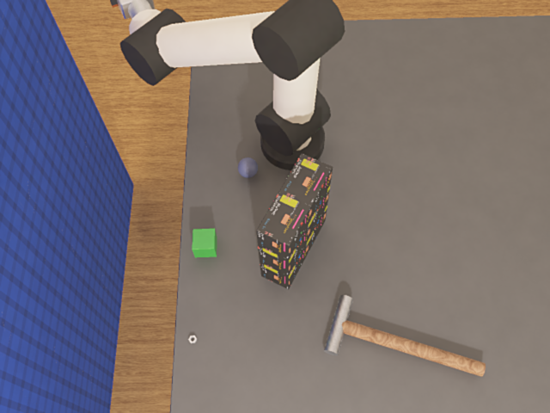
- the ball near [247, 167] / the hammer near [392, 342] distance: 45.4 centimeters
- the block near [204, 243] / the box near [294, 220] distance: 24.9 centimeters
- the point at [161, 274] / the point at [127, 129] distance: 63.7 centimeters
- the point at [384, 335] / the point at [274, 120] distance: 45.8 centimeters
- the point at [168, 22] / the point at [430, 343] distance: 79.8 centimeters
- the box near [294, 220] depth (from camera): 97.0 centimeters
- distant one of the point at [161, 274], the hammer near [392, 342]: the point at [161, 274]
